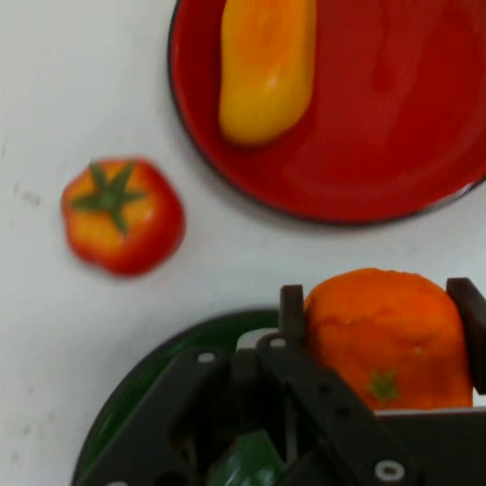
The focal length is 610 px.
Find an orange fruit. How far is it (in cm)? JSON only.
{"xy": [390, 334], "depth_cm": 16.0}
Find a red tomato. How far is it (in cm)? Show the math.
Location: (122, 215)
Endpoints: (80, 174), (162, 260)
Size in pixels = √((162 − 80)² + (260 − 174)²) = 119 px
Real size ≈ 7.1 cm
Distance from the camera = focal length × real size / size in pixels = 610 × 7.1 / 119 = 36.4 cm
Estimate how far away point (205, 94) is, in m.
0.407
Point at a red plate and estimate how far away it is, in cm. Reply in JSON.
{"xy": [409, 132], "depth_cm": 39.7}
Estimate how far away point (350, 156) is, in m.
0.398
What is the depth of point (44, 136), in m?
0.446
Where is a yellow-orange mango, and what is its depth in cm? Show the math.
Location: (264, 62)
Endpoints: (221, 71), (313, 73)
Size in pixels = √((313 − 221)² + (73 − 71)²) = 92 px
Real size ≈ 5.8 cm
Distance from the camera = focal length × real size / size in pixels = 610 × 5.8 / 92 = 38.5 cm
